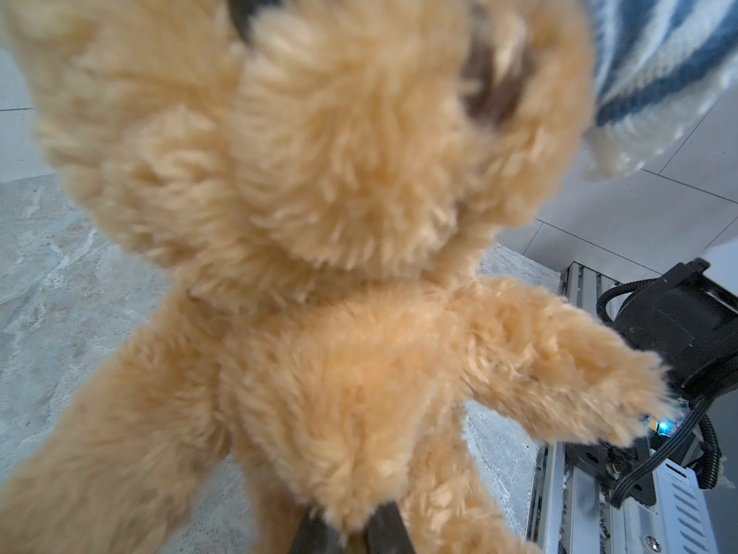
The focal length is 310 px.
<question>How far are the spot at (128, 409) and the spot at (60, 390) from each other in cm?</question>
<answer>Best guess: 25.1cm.</answer>
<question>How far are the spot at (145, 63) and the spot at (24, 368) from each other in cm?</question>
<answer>Best guess: 32.3cm.</answer>
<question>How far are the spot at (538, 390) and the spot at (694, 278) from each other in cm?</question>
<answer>Best guess: 28.9cm.</answer>
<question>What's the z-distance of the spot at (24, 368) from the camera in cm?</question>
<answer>Looks like 23.2cm.</answer>
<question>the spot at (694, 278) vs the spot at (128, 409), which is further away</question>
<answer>The spot at (694, 278) sits farther back.</answer>
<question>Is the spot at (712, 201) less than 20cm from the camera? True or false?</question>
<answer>false</answer>
